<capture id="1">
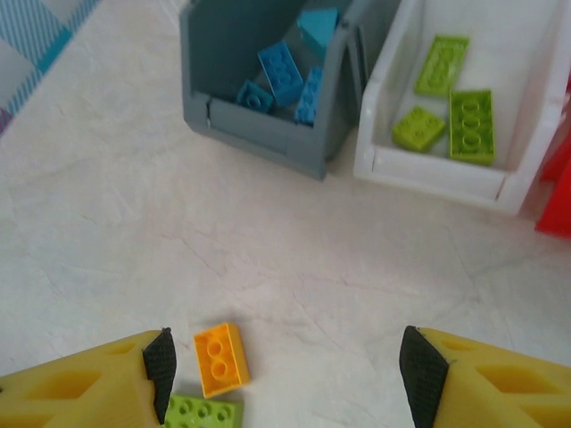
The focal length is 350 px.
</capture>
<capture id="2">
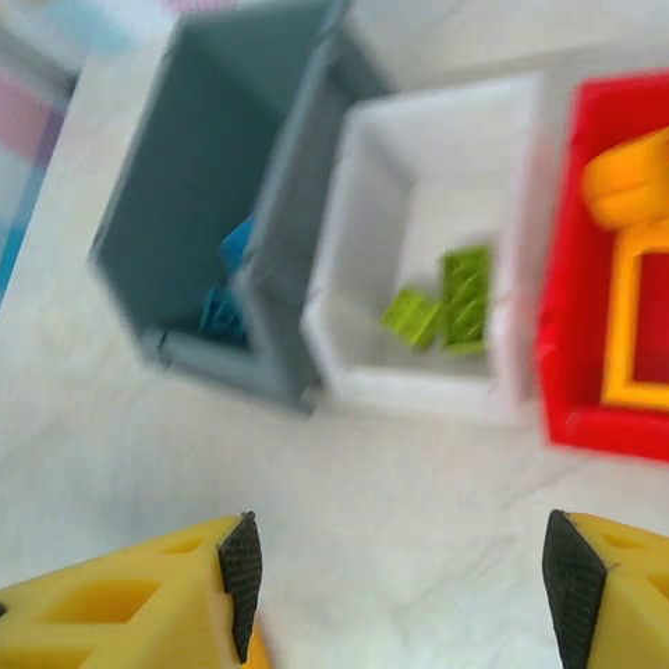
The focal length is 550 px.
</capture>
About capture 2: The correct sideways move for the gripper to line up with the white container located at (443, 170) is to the right.
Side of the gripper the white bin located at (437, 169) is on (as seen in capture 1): right
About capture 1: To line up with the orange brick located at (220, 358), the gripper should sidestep left.
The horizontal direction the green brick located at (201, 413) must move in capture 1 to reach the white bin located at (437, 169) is right.
